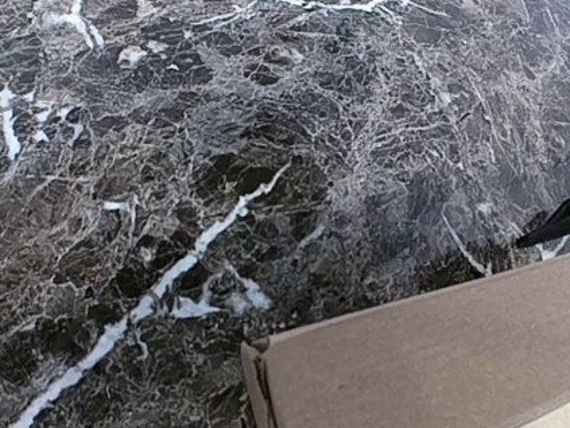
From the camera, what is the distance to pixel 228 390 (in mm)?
182

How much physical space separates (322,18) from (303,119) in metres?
0.09

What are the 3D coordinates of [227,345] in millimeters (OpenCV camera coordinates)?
(-25, 55, 188)

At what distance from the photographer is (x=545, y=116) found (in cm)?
34.7

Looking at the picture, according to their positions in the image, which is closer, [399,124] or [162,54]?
[162,54]

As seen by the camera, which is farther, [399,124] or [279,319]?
[399,124]

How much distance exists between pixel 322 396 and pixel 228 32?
0.691 ft

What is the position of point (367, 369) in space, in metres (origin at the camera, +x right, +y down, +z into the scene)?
(0.020, 0.037, 0.105)

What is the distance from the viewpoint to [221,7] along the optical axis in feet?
0.83

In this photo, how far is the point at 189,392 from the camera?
17.6 centimetres

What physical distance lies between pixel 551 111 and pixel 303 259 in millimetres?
289

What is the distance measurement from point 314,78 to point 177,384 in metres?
0.18

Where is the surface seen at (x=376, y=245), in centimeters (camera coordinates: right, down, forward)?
(4.7, 1.6, 23.4)

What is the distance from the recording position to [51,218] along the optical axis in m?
0.18

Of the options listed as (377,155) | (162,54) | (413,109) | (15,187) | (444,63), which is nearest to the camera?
(15,187)

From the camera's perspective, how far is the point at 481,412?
0.09m

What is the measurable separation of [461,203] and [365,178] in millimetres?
69

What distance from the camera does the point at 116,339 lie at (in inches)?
6.78

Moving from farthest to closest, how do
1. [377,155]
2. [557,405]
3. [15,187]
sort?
[377,155]
[15,187]
[557,405]

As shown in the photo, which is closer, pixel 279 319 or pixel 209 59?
pixel 279 319

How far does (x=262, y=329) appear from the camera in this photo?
196 millimetres

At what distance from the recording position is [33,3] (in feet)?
0.69

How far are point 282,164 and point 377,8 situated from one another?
0.16 metres
